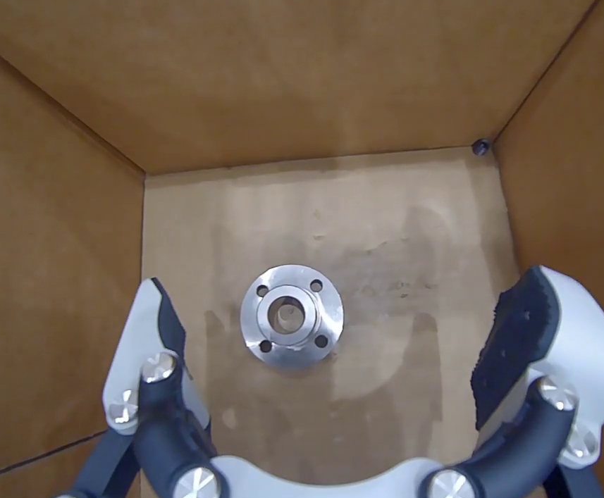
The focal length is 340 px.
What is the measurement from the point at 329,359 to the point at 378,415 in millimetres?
39

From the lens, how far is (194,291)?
19.9cm

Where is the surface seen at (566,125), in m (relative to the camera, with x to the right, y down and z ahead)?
(0.110, -0.053, 0.131)

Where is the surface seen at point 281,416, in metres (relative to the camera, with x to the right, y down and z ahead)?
(-0.013, 0.090, 0.176)

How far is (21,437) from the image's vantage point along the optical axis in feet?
0.40

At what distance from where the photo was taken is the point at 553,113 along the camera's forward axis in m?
0.14

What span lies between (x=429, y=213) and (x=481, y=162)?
0.05m

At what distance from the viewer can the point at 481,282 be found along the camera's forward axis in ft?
0.58

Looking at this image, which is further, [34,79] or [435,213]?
[435,213]

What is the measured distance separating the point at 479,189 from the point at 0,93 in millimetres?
222

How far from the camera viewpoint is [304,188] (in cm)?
20.4

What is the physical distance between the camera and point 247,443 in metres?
0.18

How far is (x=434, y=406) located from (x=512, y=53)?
168 millimetres

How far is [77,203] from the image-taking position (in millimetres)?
164

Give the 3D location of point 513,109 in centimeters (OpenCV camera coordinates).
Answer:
(10.7, -7.2, 16.4)

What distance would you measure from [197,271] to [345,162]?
0.11m

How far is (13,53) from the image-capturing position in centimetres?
12.6

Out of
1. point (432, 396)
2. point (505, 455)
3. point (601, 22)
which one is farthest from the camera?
point (432, 396)

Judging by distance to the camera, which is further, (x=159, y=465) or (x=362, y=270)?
(x=362, y=270)

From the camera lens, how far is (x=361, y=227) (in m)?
0.19

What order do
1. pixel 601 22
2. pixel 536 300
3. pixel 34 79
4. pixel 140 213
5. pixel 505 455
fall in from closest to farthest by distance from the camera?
pixel 505 455 < pixel 536 300 < pixel 601 22 < pixel 34 79 < pixel 140 213

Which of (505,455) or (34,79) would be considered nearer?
(505,455)
